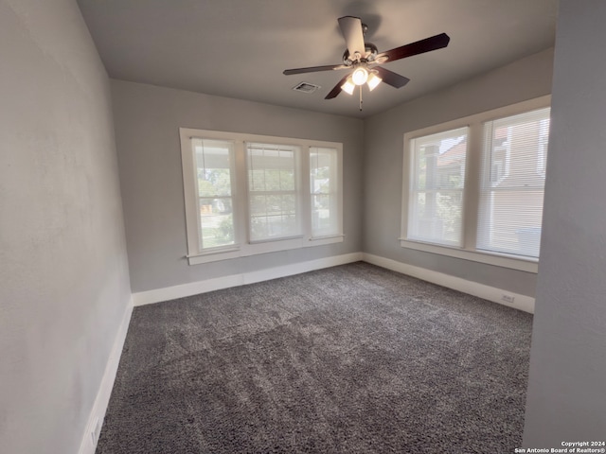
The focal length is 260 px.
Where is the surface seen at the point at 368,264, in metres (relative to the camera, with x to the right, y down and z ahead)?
(1.21, 0.69, 4.77)

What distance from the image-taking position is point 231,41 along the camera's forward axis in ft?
7.31

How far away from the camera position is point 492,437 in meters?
1.40

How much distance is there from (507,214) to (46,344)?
12.6 ft

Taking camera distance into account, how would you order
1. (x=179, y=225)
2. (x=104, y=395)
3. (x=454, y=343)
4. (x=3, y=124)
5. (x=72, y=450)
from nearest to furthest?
(x=3, y=124)
(x=72, y=450)
(x=104, y=395)
(x=454, y=343)
(x=179, y=225)

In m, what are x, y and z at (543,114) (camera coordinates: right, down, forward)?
(2.37, -1.11, 2.57)

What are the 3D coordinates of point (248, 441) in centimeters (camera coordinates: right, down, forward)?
(-29, 116, 140)

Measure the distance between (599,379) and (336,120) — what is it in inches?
171

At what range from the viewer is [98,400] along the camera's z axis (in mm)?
1538

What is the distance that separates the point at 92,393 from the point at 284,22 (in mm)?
2789

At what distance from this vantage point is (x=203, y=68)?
8.82 ft

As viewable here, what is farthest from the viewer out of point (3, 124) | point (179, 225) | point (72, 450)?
point (179, 225)

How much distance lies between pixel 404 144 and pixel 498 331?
272 cm

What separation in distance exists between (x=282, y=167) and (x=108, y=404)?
10.7ft

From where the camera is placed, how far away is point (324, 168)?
14.6 feet

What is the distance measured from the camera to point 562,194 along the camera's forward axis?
2.34 ft

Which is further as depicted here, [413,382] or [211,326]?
[211,326]

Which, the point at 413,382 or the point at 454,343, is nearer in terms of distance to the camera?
the point at 413,382

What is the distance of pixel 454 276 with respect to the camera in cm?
348

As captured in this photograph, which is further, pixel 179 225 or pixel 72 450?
pixel 179 225

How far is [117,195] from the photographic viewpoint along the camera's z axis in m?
2.79

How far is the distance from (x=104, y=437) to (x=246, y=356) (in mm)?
956

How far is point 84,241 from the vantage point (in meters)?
1.53
